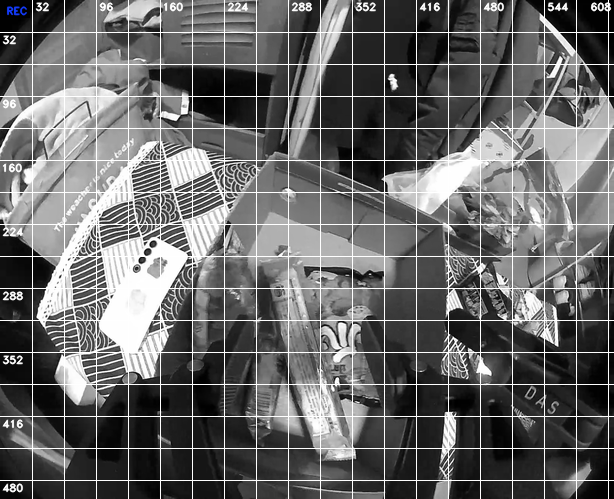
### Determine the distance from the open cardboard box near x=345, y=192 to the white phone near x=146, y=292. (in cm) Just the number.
28.8

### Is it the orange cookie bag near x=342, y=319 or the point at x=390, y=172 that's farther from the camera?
point at x=390, y=172

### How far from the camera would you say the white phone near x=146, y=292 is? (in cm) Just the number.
25.9

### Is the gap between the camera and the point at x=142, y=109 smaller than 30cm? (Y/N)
N

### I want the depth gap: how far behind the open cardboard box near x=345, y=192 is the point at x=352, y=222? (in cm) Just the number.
4.3

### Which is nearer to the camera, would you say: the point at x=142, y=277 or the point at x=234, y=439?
point at x=234, y=439

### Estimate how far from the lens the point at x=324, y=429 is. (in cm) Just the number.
17.5

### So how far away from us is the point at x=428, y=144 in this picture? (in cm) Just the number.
42.3

